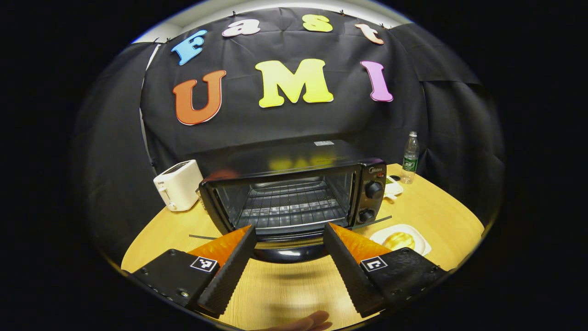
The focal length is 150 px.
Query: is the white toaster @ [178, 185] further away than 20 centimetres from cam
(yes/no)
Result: Yes.
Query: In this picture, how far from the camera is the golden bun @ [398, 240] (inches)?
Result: 7.5 inches.
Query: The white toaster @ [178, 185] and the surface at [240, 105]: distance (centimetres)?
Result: ~43.4 centimetres
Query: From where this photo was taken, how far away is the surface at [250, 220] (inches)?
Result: Roughly 12.2 inches from the viewpoint.
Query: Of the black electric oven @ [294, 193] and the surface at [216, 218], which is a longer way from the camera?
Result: The black electric oven @ [294, 193] is more distant.
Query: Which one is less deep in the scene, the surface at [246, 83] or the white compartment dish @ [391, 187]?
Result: Closer: the white compartment dish @ [391, 187]
